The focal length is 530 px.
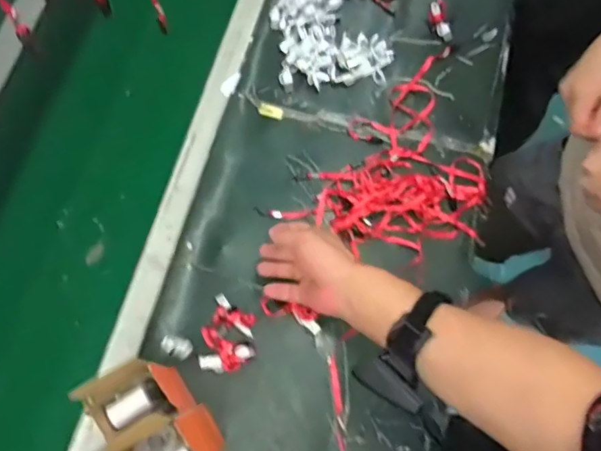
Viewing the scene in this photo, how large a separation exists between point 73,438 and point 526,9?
0.938 metres

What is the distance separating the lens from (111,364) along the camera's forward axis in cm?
69.1

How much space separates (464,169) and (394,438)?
1.251 feet

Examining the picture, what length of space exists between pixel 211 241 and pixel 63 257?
0.680 ft

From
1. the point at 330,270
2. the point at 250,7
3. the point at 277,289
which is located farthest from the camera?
the point at 250,7

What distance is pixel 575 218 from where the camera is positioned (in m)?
0.715

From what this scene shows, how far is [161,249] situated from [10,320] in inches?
8.47

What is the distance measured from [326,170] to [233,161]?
13.8 centimetres

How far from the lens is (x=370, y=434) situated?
0.691 m

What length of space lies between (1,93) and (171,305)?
0.416 meters

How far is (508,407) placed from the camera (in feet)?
1.441

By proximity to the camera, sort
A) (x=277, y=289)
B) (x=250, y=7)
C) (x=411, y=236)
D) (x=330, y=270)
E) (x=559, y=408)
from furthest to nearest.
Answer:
(x=250, y=7), (x=411, y=236), (x=277, y=289), (x=330, y=270), (x=559, y=408)

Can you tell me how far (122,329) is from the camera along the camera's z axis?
0.710 metres

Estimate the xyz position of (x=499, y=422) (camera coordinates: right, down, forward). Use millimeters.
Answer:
(162, 159, 446)

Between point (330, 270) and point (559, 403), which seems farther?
point (330, 270)

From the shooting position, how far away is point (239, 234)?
756 millimetres

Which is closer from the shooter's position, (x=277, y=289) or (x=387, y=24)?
(x=277, y=289)

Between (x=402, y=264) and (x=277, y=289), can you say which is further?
(x=402, y=264)

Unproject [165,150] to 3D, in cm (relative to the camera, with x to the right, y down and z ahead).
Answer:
(-20.5, -11.5, 80.1)

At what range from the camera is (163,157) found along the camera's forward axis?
796 mm

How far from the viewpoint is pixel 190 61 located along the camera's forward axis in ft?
2.700

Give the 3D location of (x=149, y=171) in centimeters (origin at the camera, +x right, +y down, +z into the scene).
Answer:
(-22.6, -8.2, 78.6)

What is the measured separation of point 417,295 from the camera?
51.9 centimetres
